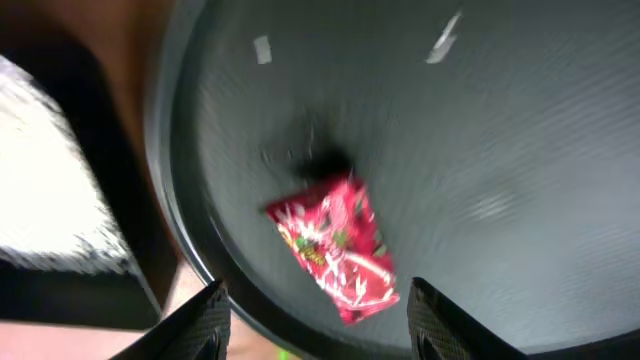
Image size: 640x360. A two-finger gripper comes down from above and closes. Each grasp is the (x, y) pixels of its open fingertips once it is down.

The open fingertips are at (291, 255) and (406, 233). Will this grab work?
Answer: Yes

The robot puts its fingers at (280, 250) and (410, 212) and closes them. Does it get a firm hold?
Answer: Yes

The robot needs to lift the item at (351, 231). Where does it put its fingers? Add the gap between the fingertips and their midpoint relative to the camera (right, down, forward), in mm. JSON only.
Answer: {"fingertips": [[289, 253], [407, 233]], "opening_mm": 76, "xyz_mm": [15, 39, 201]}

